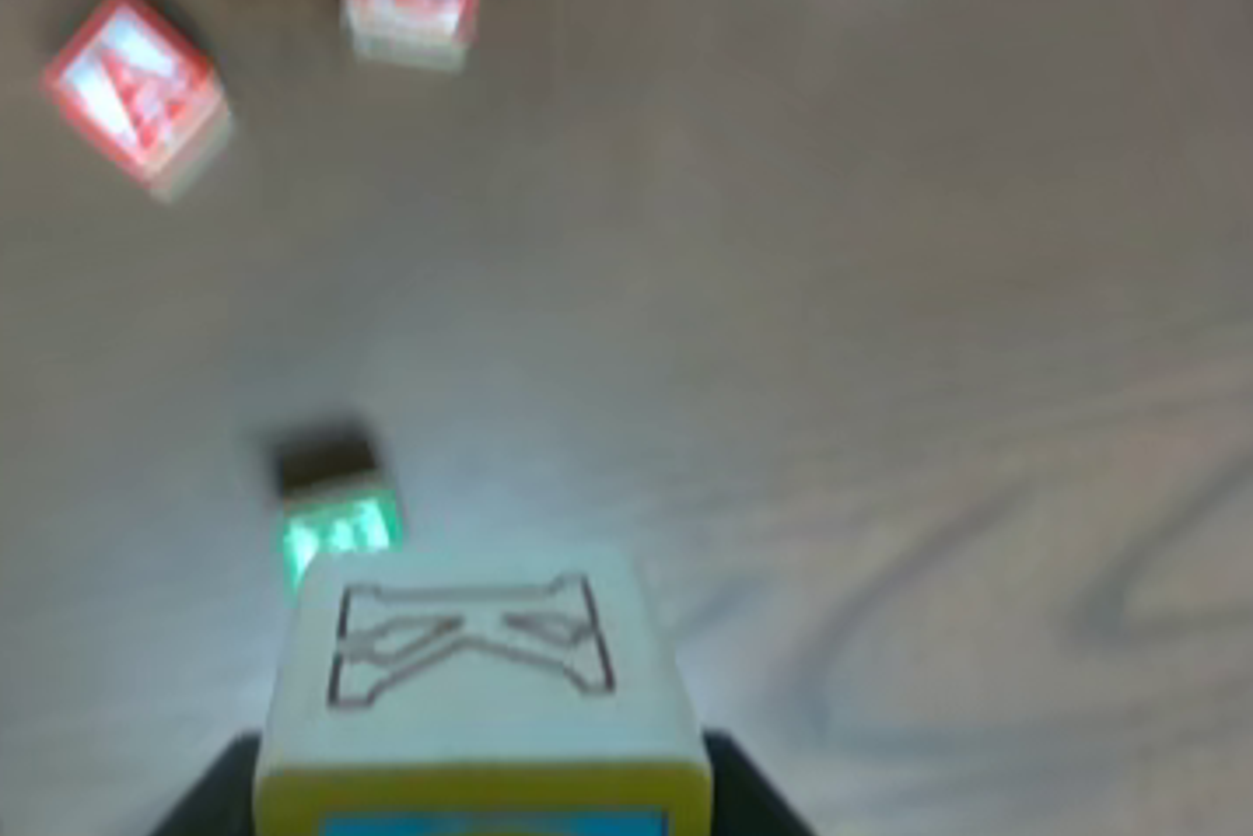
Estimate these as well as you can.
Plotting raw top-origin pixel (x, y) centers on a standard y-up chart, which point sits nearer the chart's top, the green-lettered block at (337, 522) or the red-lettered cube at (138, 89)? the green-lettered block
If an object sitting exactly at the photo's centre swapped places with the red-lettered cube at (138, 89), which way would the red-lettered cube at (138, 89) move, left or right? right
